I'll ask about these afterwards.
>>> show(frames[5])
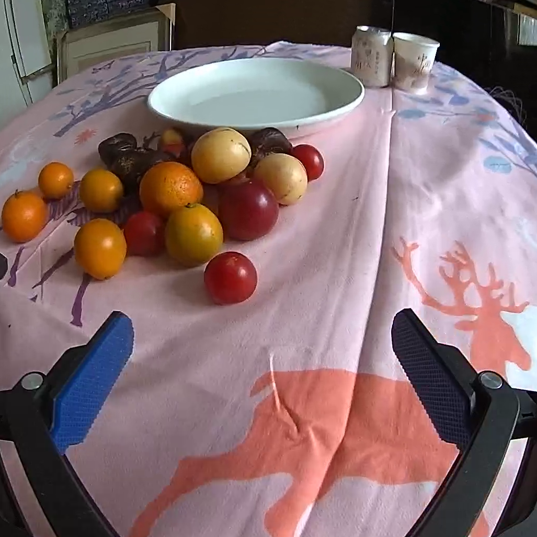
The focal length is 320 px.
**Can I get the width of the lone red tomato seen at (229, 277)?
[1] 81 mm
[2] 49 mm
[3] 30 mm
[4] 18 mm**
3

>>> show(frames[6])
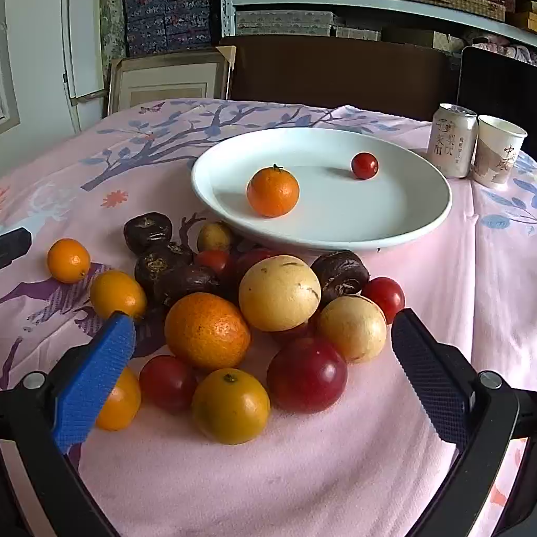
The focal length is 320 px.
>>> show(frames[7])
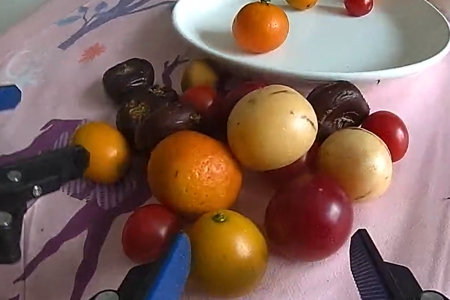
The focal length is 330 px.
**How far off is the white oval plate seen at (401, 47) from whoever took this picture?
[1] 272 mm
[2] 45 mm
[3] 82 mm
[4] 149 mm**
1

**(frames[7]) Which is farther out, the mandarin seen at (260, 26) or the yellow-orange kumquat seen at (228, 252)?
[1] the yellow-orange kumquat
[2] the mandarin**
2

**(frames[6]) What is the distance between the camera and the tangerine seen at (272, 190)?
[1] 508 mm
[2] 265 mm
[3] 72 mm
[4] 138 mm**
2

